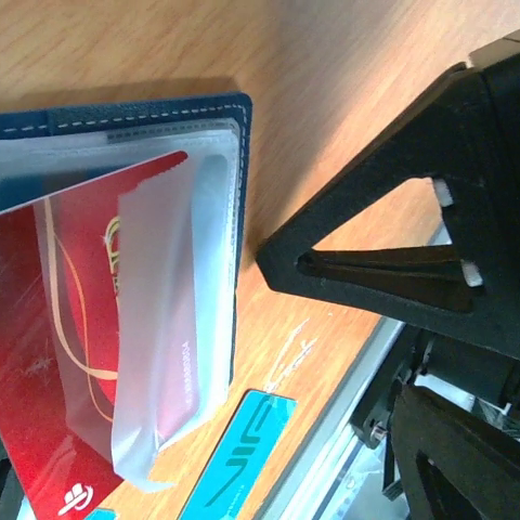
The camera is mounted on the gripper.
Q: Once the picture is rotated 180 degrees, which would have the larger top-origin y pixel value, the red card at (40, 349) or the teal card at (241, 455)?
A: the red card
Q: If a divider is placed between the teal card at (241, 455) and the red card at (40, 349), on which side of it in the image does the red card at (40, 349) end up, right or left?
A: left
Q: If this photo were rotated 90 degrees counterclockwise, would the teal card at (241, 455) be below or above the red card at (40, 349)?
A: above
